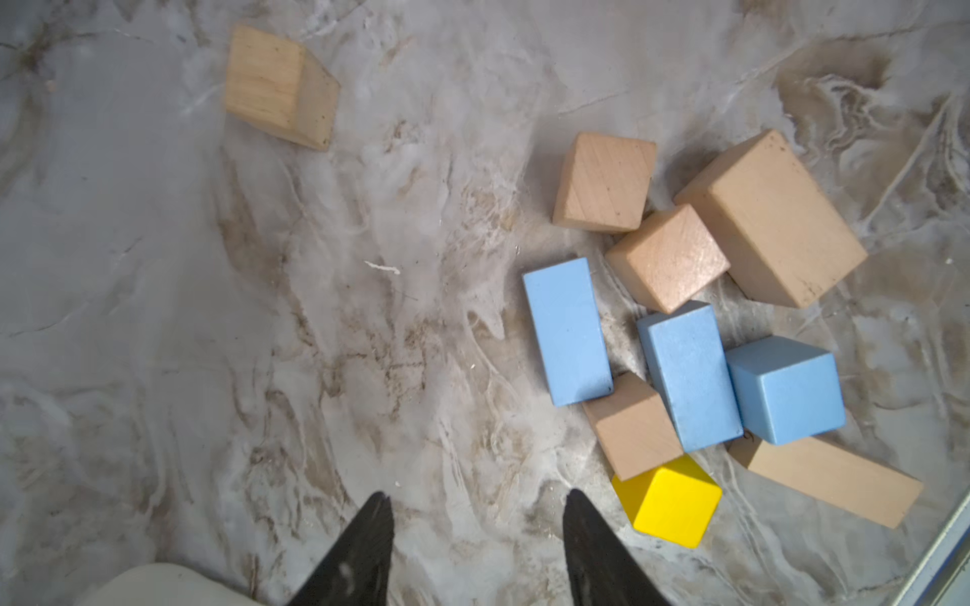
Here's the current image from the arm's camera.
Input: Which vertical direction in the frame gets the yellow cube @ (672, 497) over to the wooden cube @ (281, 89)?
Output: Up.
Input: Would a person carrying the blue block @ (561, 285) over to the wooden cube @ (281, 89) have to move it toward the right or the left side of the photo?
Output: Left.
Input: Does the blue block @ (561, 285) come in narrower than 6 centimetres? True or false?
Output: True.
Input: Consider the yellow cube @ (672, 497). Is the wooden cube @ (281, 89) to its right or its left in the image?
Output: Left.
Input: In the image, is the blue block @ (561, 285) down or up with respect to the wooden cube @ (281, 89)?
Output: Down.
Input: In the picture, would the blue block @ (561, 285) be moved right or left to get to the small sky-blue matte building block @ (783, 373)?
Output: Right.
